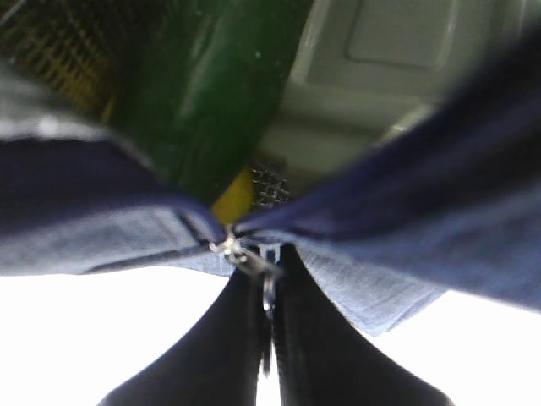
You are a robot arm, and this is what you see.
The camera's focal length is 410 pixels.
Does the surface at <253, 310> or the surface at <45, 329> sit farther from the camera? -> the surface at <45, 329>
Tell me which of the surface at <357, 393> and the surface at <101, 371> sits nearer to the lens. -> the surface at <357, 393>
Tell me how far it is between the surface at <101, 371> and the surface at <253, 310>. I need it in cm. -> 16.1 cm
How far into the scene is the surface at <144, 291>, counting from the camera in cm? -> 21.4 cm
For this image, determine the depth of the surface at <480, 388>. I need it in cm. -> 18.4 cm
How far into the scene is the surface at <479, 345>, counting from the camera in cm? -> 18.8 cm
